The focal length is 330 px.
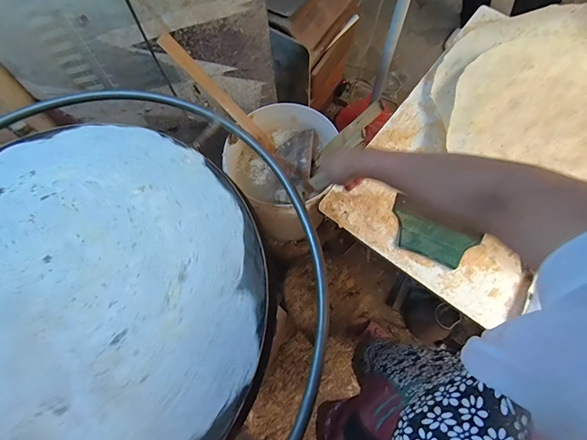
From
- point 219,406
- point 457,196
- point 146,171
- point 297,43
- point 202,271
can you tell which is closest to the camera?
point 457,196

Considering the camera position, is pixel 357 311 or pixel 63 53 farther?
pixel 357 311

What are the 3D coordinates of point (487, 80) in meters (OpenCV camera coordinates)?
(0.475, -0.343, 0.817)

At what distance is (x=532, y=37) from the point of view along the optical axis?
0.838 metres

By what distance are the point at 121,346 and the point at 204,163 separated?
0.316 m

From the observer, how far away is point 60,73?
0.786m

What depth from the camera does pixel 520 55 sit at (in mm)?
828

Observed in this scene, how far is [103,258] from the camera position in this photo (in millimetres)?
526

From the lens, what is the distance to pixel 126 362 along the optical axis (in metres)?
0.475

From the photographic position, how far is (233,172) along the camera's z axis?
0.873m

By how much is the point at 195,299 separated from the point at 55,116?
756 millimetres

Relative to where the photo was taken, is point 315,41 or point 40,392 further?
point 315,41

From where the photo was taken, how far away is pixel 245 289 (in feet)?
1.671

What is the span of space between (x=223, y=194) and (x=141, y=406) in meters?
0.330

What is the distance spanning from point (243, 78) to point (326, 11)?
20.36 inches

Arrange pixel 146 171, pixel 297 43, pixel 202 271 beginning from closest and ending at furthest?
pixel 202 271 → pixel 146 171 → pixel 297 43

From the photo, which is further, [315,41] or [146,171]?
[315,41]

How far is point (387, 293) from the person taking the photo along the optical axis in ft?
4.341

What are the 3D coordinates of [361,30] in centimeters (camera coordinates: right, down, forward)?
(35.8, -99.6, 175.2)

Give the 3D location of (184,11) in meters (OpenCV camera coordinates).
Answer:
(-0.234, -0.451, 0.720)

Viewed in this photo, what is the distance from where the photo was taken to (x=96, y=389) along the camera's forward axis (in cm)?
46.0

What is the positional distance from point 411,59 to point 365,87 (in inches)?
11.79

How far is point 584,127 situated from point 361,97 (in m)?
1.005
